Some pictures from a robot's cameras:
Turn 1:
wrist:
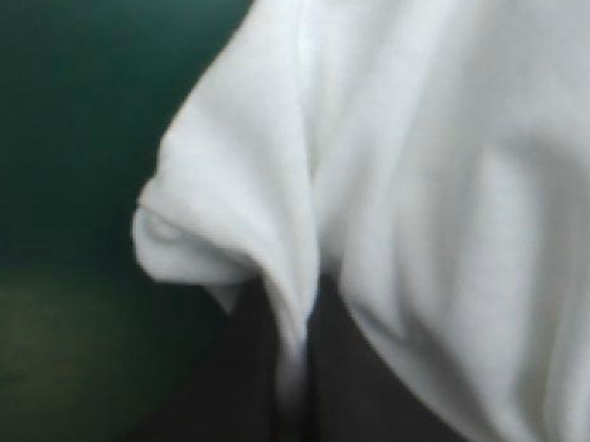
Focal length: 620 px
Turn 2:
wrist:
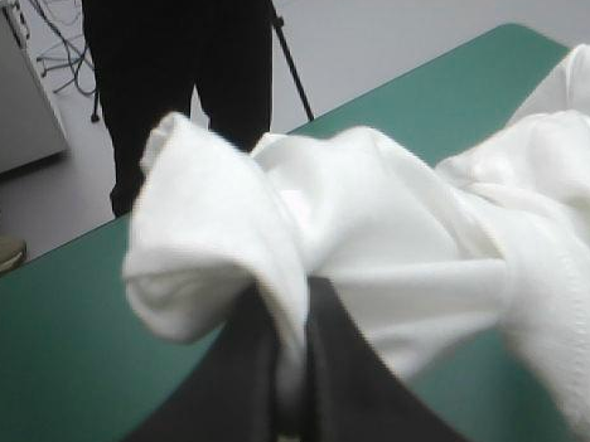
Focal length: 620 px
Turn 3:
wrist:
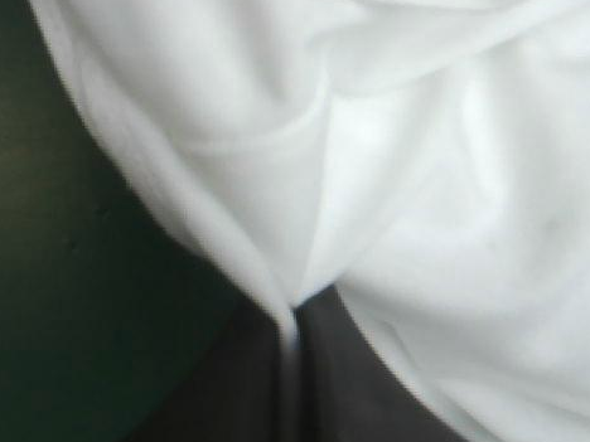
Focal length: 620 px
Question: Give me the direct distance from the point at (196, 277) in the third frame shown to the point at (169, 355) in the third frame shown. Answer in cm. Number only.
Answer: 2.6

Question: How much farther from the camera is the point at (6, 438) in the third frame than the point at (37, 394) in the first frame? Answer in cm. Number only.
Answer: 6.7

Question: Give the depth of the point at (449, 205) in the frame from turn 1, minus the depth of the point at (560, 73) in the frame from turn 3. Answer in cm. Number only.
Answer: -4.5

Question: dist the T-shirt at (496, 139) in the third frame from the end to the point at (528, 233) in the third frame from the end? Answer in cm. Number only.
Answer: 1.8

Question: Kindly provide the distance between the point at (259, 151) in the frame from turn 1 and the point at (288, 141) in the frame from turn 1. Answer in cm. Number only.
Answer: 0.5

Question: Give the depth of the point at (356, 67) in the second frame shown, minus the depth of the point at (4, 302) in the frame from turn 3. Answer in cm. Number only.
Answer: 212.1

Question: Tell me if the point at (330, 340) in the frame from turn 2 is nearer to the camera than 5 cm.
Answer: No

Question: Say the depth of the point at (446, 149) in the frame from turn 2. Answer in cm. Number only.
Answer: 83.7

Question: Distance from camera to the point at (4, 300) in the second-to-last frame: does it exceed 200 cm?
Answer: No

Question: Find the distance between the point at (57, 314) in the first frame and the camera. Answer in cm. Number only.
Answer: 11.9

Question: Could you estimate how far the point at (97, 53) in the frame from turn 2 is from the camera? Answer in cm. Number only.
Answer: 117.7

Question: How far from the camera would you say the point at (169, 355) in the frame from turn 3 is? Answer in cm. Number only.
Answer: 18.4

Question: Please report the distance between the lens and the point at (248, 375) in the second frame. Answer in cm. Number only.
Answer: 8.4

